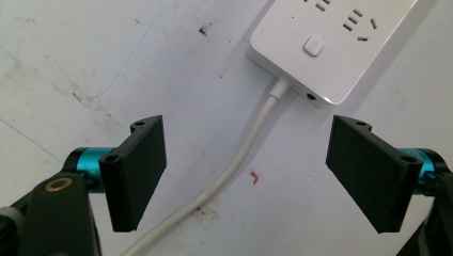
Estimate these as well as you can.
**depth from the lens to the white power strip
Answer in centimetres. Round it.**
The depth is 17 cm.

